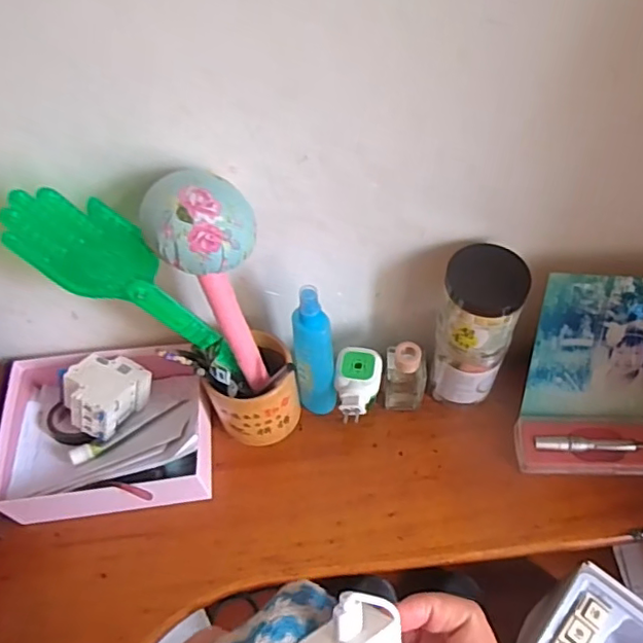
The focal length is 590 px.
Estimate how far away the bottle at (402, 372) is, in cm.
68.9
